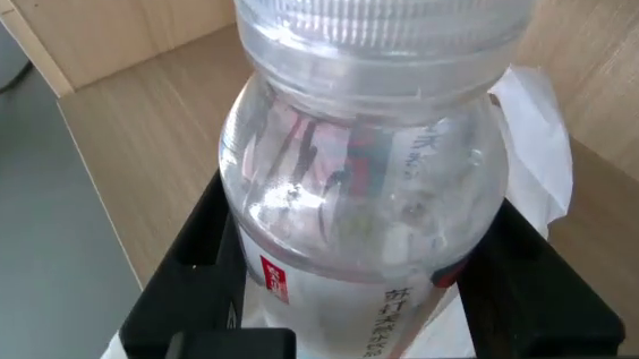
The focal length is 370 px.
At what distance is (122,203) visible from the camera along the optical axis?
38.8cm

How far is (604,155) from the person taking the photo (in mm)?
363

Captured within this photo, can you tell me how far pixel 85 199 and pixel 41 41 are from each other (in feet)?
2.73

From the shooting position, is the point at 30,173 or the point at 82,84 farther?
the point at 30,173

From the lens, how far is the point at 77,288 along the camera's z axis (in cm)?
98.3

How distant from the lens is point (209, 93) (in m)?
0.48

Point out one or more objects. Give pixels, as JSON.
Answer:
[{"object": "bottle", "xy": [373, 182]}]

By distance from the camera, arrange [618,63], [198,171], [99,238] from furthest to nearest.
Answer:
[99,238], [198,171], [618,63]

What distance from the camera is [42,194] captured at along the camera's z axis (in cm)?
113.0

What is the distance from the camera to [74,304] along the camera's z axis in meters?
0.96

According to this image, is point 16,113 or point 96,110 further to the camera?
point 16,113

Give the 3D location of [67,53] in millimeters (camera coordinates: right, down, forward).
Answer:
(-319, -160, 452)

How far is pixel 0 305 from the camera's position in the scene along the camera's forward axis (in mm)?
954

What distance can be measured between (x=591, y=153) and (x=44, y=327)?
47.06 inches

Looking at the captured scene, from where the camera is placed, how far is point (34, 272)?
1.00 meters

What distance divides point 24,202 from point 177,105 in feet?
3.27

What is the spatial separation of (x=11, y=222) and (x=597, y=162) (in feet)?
4.60

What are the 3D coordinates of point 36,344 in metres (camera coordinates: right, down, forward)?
(-0.704, 0.413, 0.904)
